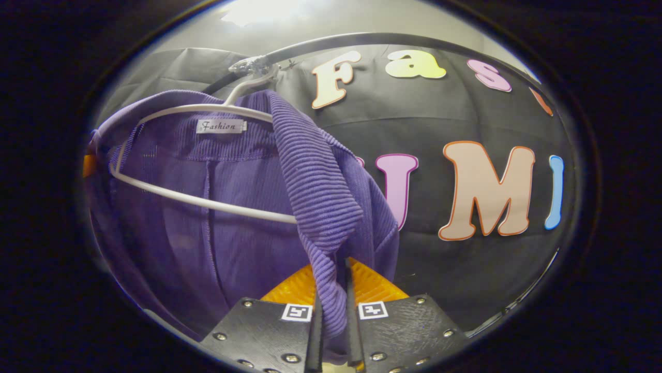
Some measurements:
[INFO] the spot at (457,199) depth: 30.9 cm.
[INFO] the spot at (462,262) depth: 29.1 cm.
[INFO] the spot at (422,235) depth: 35.8 cm.
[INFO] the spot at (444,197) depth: 33.5 cm.
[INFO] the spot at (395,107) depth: 39.6 cm.
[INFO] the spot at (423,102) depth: 35.5 cm.
